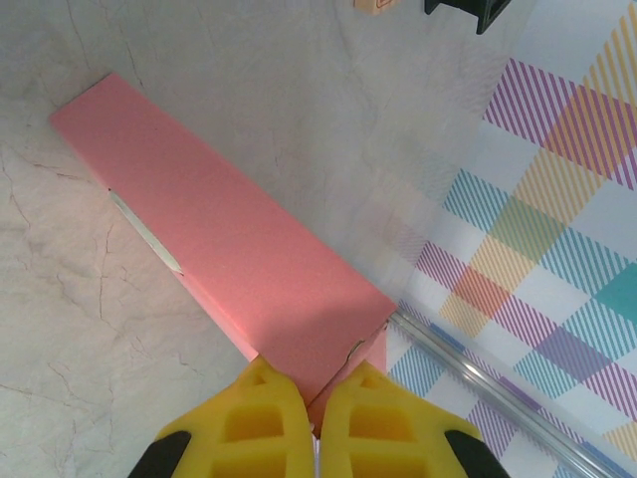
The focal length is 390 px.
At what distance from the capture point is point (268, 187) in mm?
249

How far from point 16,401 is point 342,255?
0.984 feet

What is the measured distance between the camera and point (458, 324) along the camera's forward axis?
0.826 meters

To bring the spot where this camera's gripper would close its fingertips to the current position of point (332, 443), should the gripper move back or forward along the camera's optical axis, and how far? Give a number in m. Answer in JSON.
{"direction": "back", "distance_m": 0.033}

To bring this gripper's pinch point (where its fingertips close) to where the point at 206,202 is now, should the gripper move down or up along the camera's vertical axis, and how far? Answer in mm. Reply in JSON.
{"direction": "up", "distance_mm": 45}

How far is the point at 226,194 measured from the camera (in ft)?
0.343

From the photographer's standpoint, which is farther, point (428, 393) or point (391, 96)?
point (428, 393)

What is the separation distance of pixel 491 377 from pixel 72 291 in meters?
0.873

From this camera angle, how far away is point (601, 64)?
16.83 inches

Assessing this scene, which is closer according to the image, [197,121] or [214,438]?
[214,438]

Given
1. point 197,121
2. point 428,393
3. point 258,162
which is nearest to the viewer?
point 197,121

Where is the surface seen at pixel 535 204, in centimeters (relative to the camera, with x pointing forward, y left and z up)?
(56.3, -32.4, 5.2)

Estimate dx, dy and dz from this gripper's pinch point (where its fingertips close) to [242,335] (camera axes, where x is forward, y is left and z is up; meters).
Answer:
(-0.007, 0.016, 0.014)

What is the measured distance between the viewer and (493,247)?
65.6 centimetres

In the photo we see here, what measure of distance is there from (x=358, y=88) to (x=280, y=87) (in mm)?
76

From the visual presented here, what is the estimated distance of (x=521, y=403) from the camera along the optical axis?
81.2 cm

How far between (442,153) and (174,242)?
44.3 centimetres

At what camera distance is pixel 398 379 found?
0.855m

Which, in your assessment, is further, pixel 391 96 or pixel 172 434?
pixel 391 96

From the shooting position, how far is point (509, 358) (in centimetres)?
77.5

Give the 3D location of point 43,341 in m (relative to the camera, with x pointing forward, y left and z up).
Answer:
(0.185, 0.129, -0.048)

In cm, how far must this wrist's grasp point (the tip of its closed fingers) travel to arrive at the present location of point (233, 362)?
30.2

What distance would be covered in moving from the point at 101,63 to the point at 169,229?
0.248 ft

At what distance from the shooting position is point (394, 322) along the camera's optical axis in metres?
0.927

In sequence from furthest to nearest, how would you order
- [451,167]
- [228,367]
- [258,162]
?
[451,167], [228,367], [258,162]

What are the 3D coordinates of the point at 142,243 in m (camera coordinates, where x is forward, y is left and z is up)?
(0.197, 0.086, -0.002)

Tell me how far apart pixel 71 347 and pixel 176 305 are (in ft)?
0.208
